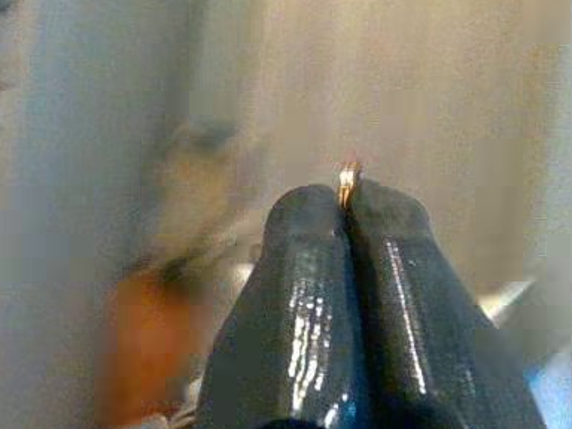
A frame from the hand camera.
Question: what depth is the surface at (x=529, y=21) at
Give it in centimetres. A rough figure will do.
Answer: 82

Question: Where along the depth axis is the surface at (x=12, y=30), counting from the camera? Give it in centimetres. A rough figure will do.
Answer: 89

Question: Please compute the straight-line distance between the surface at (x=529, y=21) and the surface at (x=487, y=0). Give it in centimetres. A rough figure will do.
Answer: 7

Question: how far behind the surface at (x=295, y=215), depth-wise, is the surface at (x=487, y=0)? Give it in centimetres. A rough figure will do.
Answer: 76

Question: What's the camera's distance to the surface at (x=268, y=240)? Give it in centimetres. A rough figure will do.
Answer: 8

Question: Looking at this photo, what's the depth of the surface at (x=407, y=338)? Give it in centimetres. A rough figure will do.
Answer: 6

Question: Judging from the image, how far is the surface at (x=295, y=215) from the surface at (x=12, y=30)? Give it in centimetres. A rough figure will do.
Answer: 94

